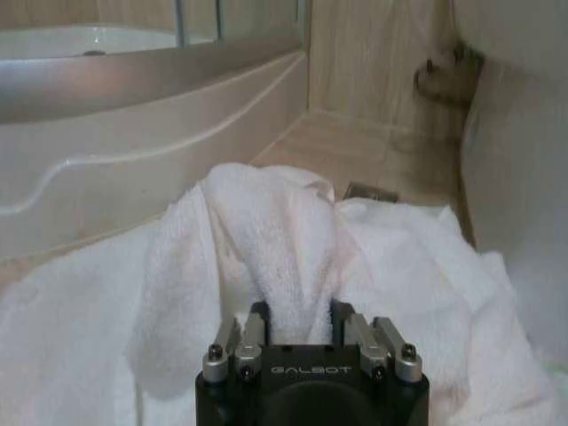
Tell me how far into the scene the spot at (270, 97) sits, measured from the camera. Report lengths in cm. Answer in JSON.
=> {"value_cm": 66.4}
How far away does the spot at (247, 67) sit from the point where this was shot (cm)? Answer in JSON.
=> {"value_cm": 58.2}
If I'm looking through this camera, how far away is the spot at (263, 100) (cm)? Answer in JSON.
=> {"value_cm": 64.2}
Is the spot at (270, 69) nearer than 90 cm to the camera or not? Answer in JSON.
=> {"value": true}
